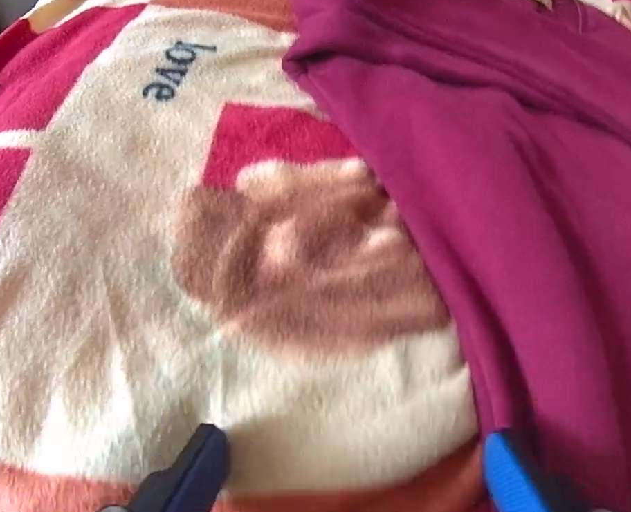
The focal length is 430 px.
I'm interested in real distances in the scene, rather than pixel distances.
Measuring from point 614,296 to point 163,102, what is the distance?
23.8cm

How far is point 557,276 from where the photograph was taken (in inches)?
5.64

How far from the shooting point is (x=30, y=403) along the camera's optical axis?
0.107m

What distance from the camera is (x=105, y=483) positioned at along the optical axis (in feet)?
0.323

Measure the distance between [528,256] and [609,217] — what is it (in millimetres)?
95

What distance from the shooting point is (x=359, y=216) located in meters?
0.182

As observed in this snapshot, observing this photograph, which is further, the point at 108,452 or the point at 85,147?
the point at 85,147

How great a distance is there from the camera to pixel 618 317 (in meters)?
0.157

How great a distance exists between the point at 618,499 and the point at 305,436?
114mm

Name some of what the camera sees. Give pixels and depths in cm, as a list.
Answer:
- patterned blanket (109, 235): 15.3 cm

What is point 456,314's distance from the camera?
15.3 cm

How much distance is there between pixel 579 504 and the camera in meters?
0.065

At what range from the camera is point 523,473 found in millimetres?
81

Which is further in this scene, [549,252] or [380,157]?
[380,157]

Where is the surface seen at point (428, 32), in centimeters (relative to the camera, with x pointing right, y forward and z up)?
(6.6, 23.3, 14.3)

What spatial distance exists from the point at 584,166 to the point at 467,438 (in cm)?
18.6

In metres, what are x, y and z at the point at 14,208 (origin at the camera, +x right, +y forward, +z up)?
(-0.123, 0.141, 0.025)

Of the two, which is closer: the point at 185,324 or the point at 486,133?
the point at 185,324
